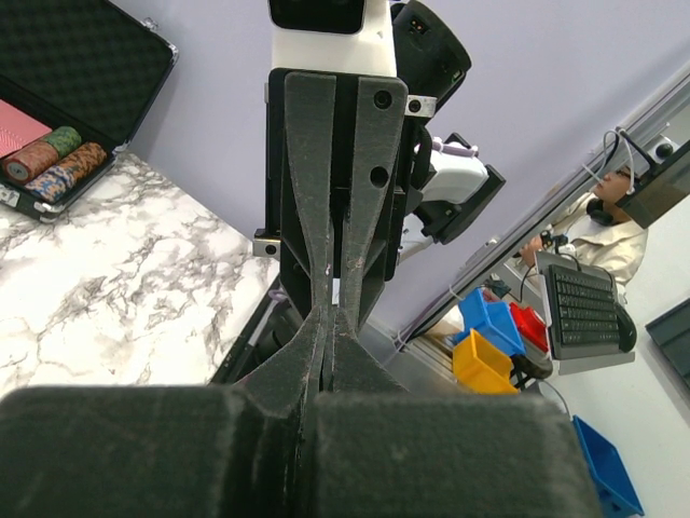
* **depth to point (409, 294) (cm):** 91
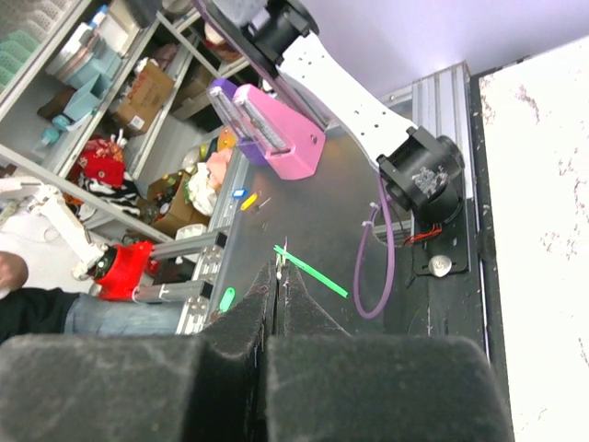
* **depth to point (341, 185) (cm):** 66
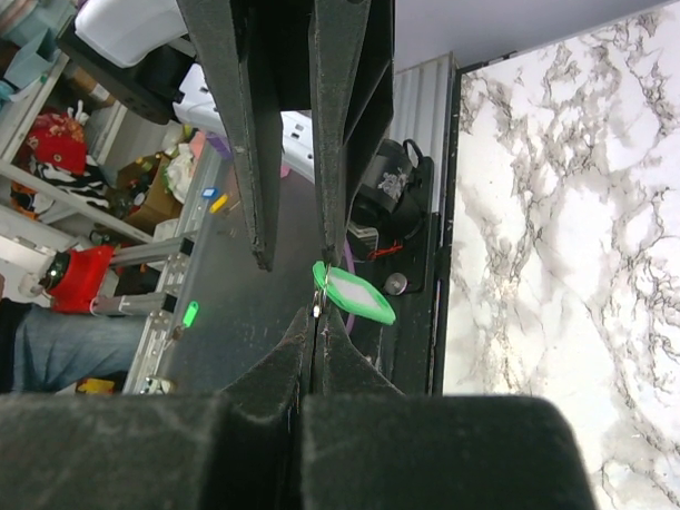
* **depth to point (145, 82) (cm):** 43
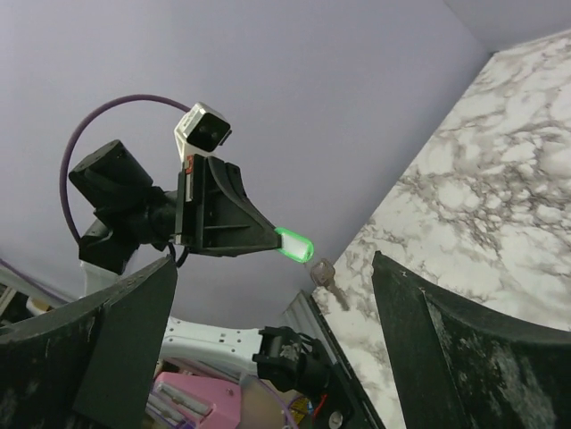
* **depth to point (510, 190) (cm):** 54
